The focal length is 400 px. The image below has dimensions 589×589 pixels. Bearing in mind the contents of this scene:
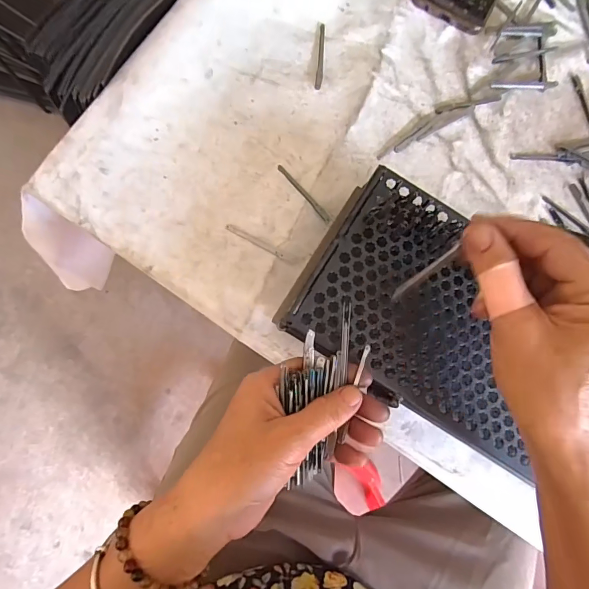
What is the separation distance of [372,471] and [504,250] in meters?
0.832

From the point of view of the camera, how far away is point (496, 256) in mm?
211

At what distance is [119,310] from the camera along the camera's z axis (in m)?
0.905

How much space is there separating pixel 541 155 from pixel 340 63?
216 millimetres

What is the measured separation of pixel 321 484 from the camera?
416mm

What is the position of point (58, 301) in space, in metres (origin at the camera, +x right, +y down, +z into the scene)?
(-0.535, 0.015, 0.911)

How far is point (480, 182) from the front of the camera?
0.382 m

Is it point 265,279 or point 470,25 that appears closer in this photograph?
point 265,279

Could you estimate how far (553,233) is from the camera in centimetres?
19.9

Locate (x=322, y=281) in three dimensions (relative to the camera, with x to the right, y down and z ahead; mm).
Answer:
(20, -9, 287)

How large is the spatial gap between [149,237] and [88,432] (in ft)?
2.402

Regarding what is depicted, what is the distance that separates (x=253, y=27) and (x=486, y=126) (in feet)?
0.795

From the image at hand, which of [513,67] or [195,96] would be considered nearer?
[195,96]

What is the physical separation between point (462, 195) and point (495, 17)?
0.637ft

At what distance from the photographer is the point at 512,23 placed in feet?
1.325

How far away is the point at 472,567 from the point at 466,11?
544mm

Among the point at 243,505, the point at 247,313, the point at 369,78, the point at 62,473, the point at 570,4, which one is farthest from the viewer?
the point at 62,473

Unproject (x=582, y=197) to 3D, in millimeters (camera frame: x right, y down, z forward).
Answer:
(281, -94, 392)

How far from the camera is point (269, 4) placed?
0.379 meters

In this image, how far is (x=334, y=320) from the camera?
284mm

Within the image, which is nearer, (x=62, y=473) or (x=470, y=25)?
(x=470, y=25)

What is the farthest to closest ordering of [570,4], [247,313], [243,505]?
[570,4], [247,313], [243,505]

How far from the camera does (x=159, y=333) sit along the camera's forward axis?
34.97 inches
